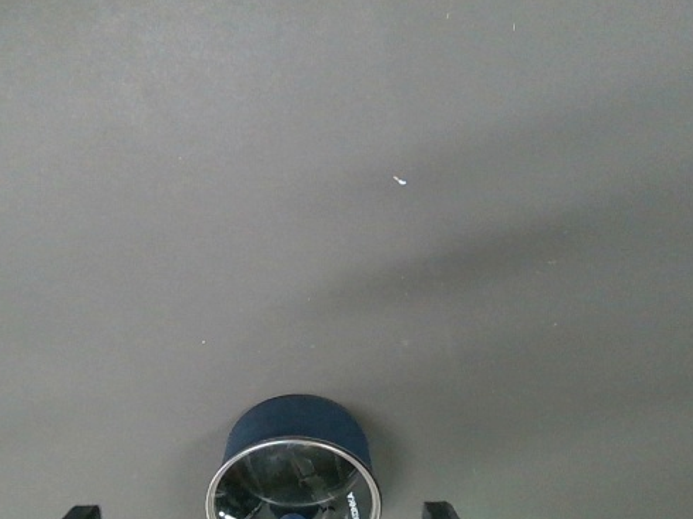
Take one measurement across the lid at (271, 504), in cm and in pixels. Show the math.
Physical size ≈ 17.0 cm
Endpoints: (207, 504), (379, 504)
Size in pixels = 379 - 207 = 172 px
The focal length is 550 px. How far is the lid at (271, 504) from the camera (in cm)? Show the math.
Distance = focal length * physical size / size in pixels = 550 * 17.0 / 172 = 54.4 cm
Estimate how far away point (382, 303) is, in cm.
53.4
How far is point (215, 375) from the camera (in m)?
0.575
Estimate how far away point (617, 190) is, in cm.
48.1
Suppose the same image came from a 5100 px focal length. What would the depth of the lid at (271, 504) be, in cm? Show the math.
Distance = focal length * physical size / size in pixels = 5100 * 17.0 / 172 = 504.1 cm
